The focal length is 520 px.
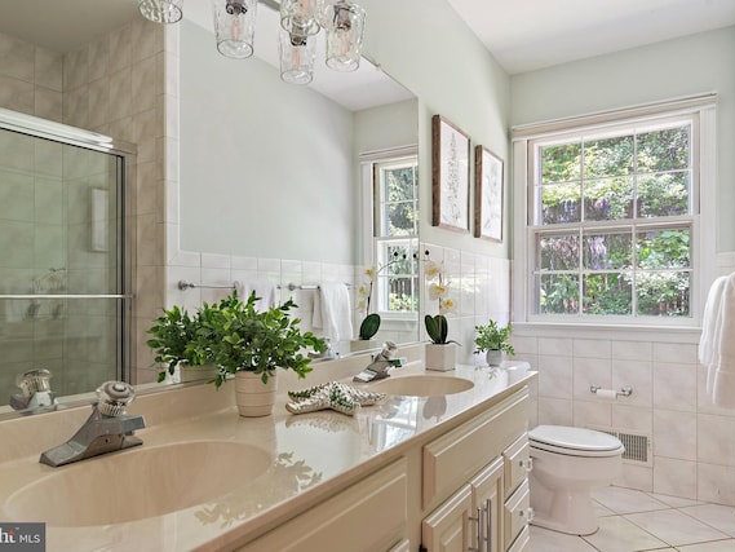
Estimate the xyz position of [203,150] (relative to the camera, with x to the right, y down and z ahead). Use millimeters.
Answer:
(-428, -327, 1348)

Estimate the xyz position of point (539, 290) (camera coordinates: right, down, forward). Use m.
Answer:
(1.16, 0.10, 3.48)

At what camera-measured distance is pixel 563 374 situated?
3275 millimetres

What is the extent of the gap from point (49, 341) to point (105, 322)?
0.39ft

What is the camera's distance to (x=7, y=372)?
0.97 metres

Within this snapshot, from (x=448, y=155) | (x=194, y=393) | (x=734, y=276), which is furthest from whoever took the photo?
(x=448, y=155)

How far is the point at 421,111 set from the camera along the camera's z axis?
2.43m

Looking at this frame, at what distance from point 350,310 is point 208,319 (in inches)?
29.1

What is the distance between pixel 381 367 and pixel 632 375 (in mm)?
1981

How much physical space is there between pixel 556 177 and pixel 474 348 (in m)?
1.36

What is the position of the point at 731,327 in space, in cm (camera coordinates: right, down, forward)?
(103, 15, 146)

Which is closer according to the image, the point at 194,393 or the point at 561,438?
the point at 194,393

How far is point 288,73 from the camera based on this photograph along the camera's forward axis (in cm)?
161

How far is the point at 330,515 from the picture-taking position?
87 cm

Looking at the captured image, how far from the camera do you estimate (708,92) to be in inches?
115

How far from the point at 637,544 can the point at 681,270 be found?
155 cm

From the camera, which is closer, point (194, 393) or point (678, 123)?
point (194, 393)

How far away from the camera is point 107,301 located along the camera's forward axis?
113 centimetres

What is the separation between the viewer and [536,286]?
11.4 ft

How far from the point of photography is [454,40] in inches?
110

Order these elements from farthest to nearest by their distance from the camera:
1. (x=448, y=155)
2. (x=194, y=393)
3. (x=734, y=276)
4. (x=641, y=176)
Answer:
(x=641, y=176) > (x=448, y=155) > (x=734, y=276) > (x=194, y=393)

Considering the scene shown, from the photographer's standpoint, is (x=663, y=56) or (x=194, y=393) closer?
(x=194, y=393)

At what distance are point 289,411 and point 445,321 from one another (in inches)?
40.7
